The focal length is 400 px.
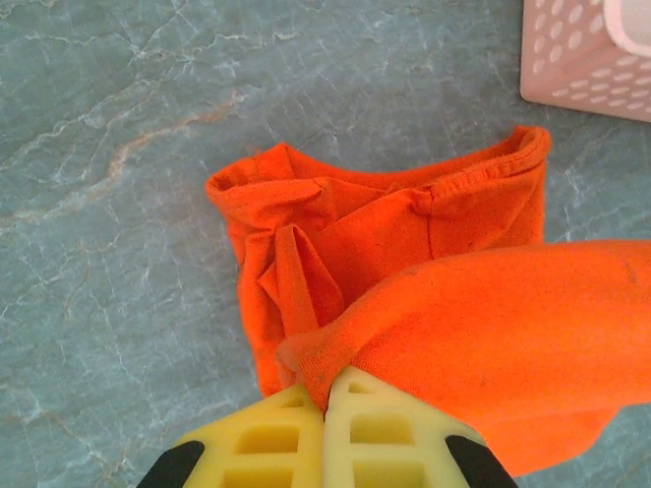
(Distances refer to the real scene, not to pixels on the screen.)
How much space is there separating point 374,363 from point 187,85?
0.674ft

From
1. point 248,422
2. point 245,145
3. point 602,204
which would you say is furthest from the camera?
point 602,204

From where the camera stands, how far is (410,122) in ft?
0.851

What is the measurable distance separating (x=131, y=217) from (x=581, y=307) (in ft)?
0.707

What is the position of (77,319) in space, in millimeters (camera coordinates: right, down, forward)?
(-133, 41, 217)

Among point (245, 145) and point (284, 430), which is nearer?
point (284, 430)

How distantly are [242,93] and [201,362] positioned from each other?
161mm

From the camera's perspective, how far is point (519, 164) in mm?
248

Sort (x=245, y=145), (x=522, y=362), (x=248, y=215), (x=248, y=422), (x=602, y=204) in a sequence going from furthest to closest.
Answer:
(x=602, y=204) → (x=245, y=145) → (x=248, y=215) → (x=522, y=362) → (x=248, y=422)

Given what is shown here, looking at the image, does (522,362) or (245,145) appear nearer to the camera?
(522,362)

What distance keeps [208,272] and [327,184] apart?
0.280ft

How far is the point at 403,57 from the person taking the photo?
260 mm

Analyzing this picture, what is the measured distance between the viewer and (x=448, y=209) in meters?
0.238

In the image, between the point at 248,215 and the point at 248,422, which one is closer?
the point at 248,422

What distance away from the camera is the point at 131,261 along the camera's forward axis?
0.734 feet

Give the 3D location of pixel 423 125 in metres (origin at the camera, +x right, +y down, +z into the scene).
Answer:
(0.067, -0.078, 0.261)

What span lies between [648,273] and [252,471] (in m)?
0.135

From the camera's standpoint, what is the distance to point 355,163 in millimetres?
251

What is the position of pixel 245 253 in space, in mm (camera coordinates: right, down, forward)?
(-40, 5, 213)

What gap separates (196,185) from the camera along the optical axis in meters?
0.232

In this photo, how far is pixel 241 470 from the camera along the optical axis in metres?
0.059

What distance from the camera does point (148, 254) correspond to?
0.226 metres

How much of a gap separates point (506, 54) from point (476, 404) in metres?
0.258
